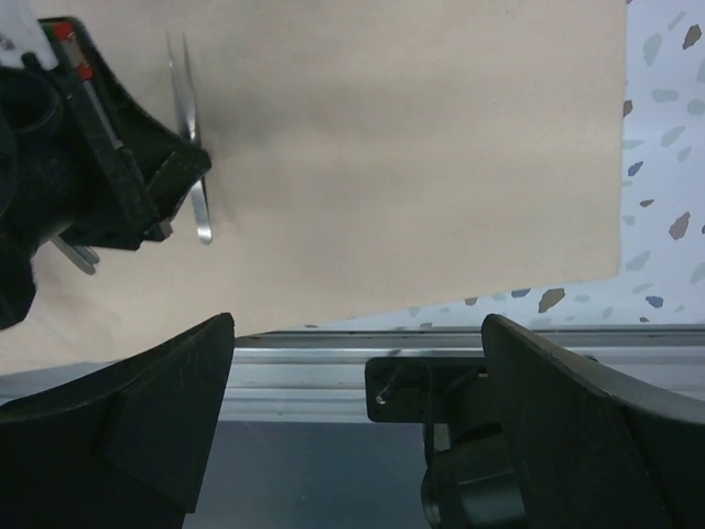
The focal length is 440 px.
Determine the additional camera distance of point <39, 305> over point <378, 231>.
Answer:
Approx. 5.3 cm
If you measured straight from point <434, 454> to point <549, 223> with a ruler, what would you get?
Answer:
Approx. 18.1 cm
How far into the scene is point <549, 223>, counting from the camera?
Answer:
Approx. 30.9 cm
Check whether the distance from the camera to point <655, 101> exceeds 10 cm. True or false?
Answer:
True
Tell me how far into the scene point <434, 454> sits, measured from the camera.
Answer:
Approx. 29.4 cm
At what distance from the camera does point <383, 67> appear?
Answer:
Approx. 26.7 cm
